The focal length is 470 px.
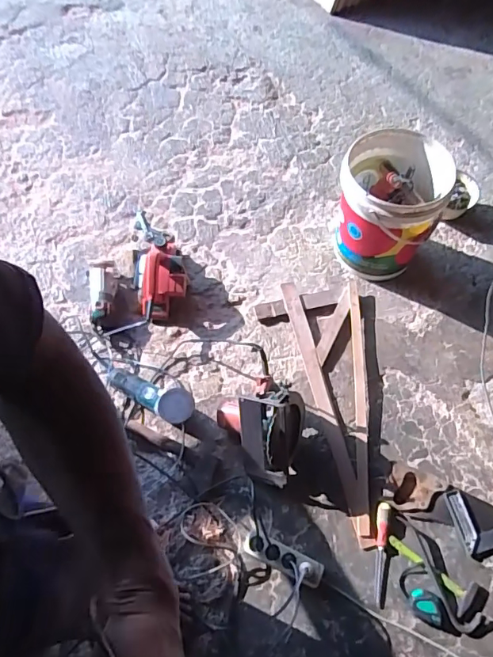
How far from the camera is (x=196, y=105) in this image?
6.249 ft

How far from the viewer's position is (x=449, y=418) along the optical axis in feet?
4.400

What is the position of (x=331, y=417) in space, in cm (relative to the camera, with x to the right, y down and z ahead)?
(24.3, 25.4, 133.0)

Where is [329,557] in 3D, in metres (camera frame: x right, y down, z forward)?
(0.211, 0.585, 1.182)

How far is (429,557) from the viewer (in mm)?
1162

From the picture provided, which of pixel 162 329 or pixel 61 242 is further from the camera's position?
pixel 61 242

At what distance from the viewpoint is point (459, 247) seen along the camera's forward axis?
1638 mm

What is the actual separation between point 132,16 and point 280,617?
240.6 cm

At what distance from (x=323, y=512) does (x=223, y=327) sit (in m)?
0.619

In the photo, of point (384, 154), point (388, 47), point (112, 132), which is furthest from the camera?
point (388, 47)

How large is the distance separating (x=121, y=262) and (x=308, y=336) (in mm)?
648

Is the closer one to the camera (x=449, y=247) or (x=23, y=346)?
(x=23, y=346)

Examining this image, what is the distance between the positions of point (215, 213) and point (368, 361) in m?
0.748

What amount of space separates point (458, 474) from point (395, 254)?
671 millimetres

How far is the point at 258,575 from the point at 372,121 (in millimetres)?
1730

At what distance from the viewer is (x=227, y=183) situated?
1749 mm

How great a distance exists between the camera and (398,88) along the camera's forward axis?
200.7cm

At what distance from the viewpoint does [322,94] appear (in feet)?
6.438

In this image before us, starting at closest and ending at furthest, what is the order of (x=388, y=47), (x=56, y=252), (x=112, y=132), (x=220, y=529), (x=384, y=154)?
(x=220, y=529)
(x=384, y=154)
(x=56, y=252)
(x=112, y=132)
(x=388, y=47)

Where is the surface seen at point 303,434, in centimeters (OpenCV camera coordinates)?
(16.0, 30.0, 131.5)

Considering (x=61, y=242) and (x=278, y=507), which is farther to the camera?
(x=61, y=242)

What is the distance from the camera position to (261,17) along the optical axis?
84.68 inches

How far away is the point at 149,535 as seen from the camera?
0.346 meters
